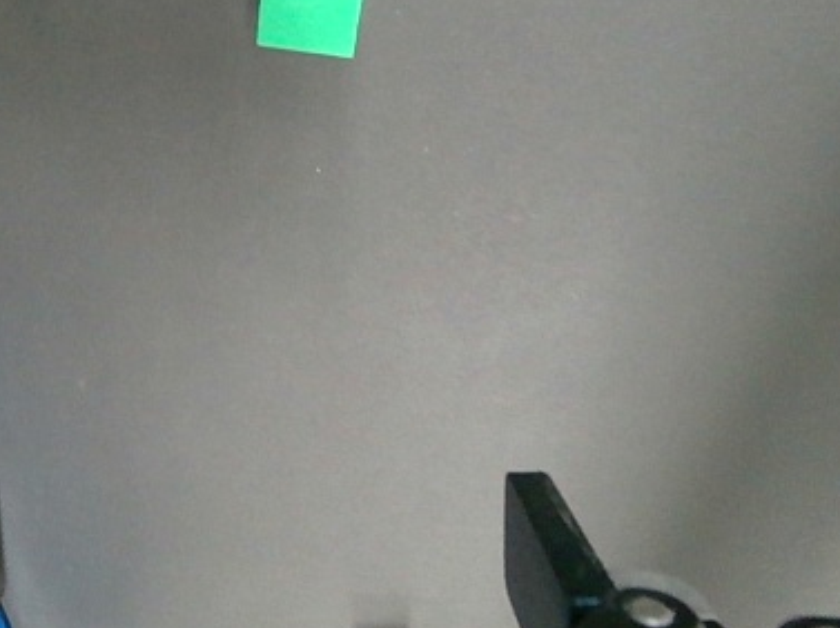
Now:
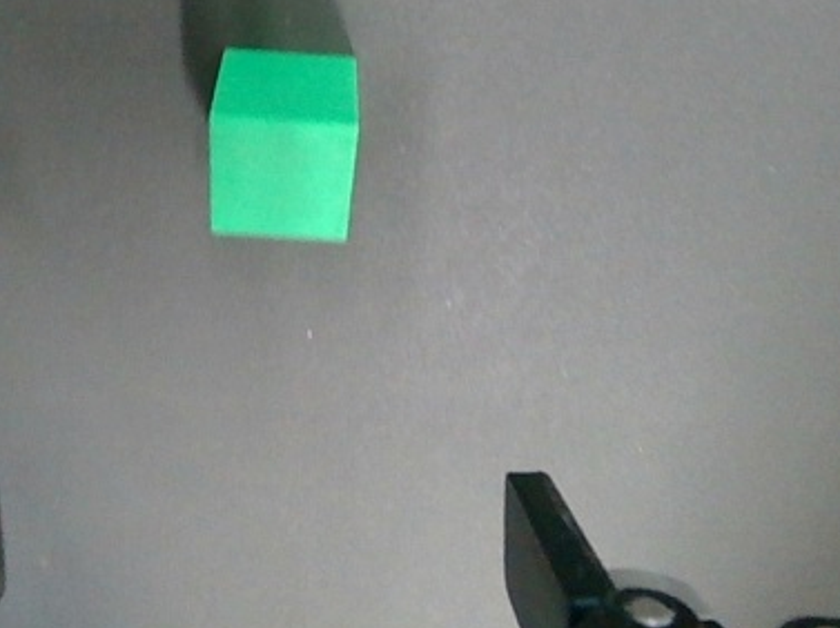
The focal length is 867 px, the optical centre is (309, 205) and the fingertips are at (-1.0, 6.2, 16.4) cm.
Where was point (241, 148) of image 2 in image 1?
out of view
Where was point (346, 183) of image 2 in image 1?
[355, 18]
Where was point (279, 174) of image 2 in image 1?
[308, 7]
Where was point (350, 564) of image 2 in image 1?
[335, 401]
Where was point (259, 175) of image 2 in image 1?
[293, 6]
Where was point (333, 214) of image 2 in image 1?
[344, 38]
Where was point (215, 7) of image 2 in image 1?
out of view
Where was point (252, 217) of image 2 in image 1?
[287, 36]
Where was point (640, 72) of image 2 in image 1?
out of view
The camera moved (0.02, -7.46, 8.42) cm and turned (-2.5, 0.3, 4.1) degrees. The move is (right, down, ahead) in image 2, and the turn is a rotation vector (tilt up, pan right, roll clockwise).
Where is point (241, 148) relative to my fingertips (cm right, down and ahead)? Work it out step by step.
Match in image 1: out of view, so can't triangulate
Depth ≈ 20.4 cm
Right of the camera = (x − centre x) × depth / focal length = (241 − 309) × 20.4 / 867 = -1.6 cm
Down from the camera = (y − centre y) × depth / focal length = (148 − 205) × 20.4 / 867 = -1.3 cm
From the fingertips = (right, down, depth) − fingertips = (-1.6, -1.3, 20.4) − (-1.0, 6.2, 16.4) = (-0.6, -7.5, 4.0) cm
Between the fingers? no
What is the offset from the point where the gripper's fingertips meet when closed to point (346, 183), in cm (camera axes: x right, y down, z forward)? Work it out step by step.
Match in image 1: (355, 18)
Lens distortion: small
Without the rotation = (355, 18) rotated by (2.5, -0.3, -4.1) degrees = (336, -25)
Shift in y = -25 − 183 = -208 px
Pixels from centre = -25 − 205 = -230 px
Depth = (focal length × move down − pixels from centre × move ahead) / shift = (867 × (-7.46) − (-230) × 8.42) / (-208) = (-6467.82 − (-1936.6)) / (-208) = -4531.22 / (-208) = 21.8 cm
Right of the camera = (x − centre x) × depth / focal length = (346 − 309) × 21.8 / 867 = 0.9 cm
Down from the camera = (y − centre y) × depth / focal length = (183 − 205) × 21.8 / 867 = -0.6 cm
From the fingertips = (right, down, depth) − fingertips = (0.9, -0.6, 21.8) − (-1.0, 6.2, 16.4) = (1.9, -6.8, 5.4) cm
Between the fingers? no
